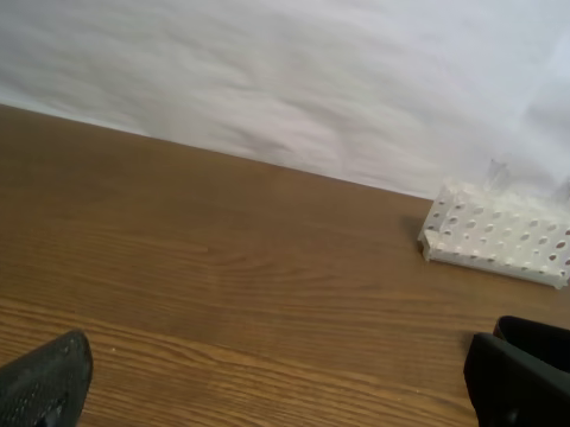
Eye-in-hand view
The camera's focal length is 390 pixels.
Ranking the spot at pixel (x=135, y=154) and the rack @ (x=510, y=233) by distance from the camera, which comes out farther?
the spot at pixel (x=135, y=154)

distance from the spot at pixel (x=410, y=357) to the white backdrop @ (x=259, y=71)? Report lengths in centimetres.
43.3cm

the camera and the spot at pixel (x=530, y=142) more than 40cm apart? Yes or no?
yes

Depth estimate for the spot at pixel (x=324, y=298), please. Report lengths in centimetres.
38.2cm

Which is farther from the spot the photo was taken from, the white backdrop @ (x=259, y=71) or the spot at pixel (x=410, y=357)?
the white backdrop @ (x=259, y=71)

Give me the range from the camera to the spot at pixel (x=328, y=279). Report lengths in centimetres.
41.0cm

